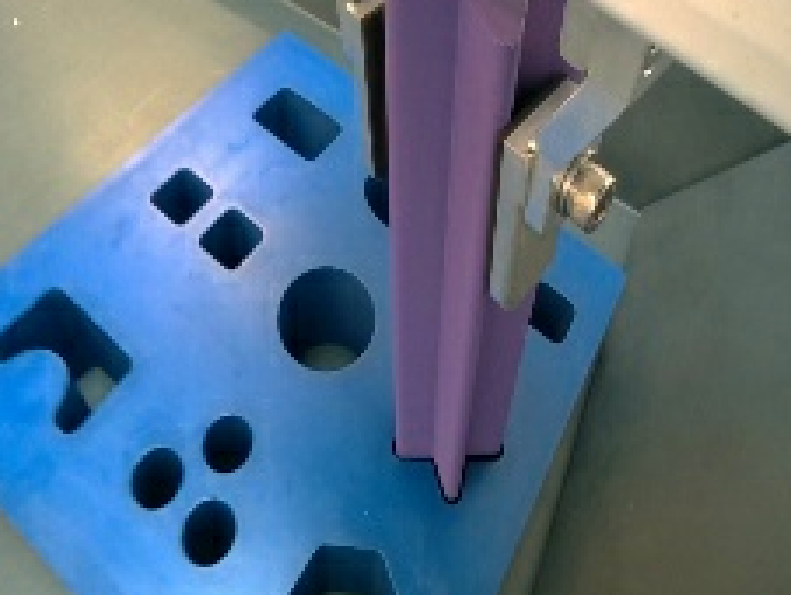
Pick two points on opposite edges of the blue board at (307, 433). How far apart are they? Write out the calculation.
Physical size ≈ 22.5 cm
Edge pixels: (41, 242), (501, 572)
Apparent size = √((501 - 41)² + (572 - 242)²) = 566 px
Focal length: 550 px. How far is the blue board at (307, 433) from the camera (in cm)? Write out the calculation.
Distance = focal length × physical size / apparent size = 550 × 22.5 / 566 = 21.9 cm
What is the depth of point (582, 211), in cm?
11.2
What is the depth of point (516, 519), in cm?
21.5
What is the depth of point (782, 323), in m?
0.245
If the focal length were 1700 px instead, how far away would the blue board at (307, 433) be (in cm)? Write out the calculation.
Distance = focal length × physical size / apparent size = 1700 × 22.5 / 566 = 67.6 cm
